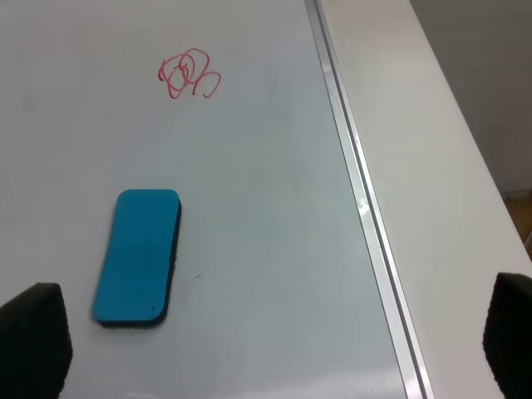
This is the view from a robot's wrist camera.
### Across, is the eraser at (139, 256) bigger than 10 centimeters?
No

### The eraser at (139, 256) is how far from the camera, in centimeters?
40.7 centimeters

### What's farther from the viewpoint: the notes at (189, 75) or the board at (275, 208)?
The notes

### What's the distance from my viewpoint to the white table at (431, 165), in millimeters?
478 millimeters

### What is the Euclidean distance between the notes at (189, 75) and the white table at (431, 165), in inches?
11.2 inches

